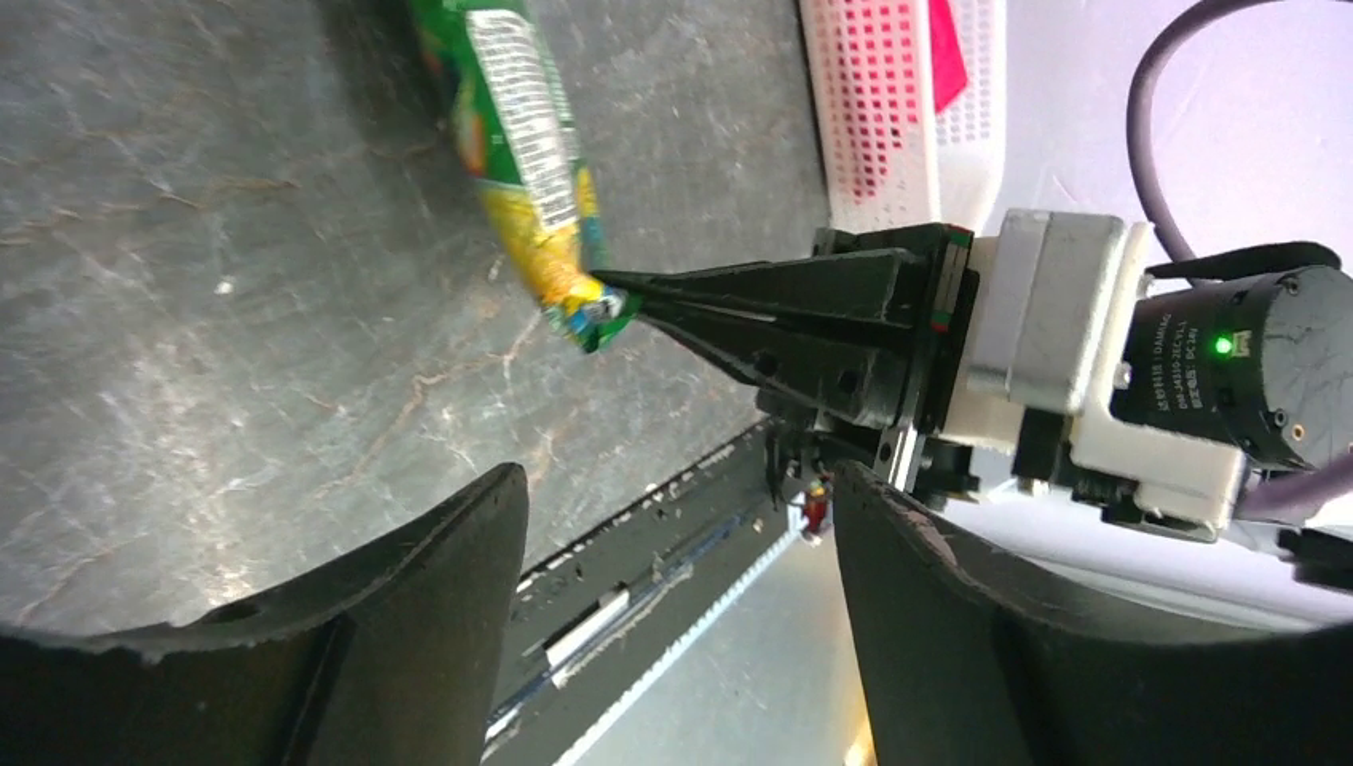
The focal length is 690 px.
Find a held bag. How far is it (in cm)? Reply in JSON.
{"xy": [517, 144], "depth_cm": 18.7}
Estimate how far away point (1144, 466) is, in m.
0.141
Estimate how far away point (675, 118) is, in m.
0.407
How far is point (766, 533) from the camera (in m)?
0.573
